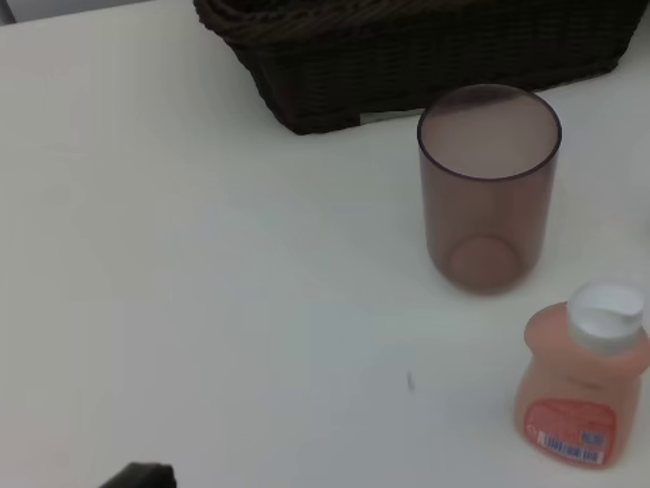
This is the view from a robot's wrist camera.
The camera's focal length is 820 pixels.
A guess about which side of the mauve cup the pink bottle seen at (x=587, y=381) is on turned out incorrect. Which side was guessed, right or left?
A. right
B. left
B
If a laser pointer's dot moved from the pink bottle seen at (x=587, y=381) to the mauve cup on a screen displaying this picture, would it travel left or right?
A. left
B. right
A
